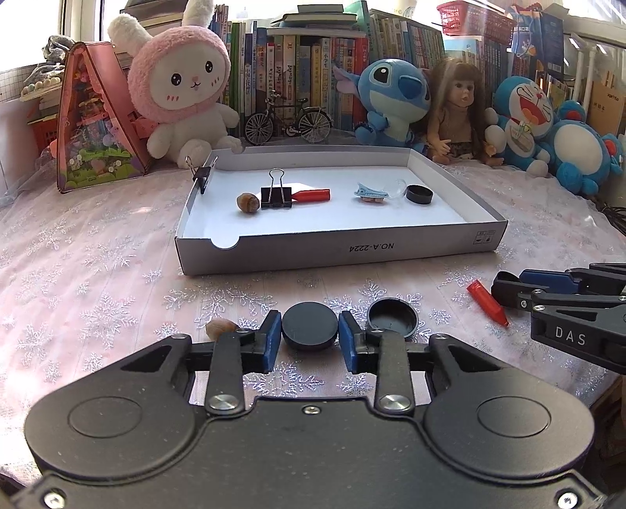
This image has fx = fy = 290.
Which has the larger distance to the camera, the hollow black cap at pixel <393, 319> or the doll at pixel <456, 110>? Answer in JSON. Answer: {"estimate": "doll"}
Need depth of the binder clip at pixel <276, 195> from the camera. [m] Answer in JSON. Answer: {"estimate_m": 0.303}
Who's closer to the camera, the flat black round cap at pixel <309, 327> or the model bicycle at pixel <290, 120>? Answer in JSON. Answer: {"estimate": "flat black round cap"}
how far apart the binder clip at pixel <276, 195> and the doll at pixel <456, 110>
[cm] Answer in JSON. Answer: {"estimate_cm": 43.9}
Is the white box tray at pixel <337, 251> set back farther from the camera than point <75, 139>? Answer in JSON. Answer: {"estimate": false}
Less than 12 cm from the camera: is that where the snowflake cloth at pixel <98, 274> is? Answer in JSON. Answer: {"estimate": false}
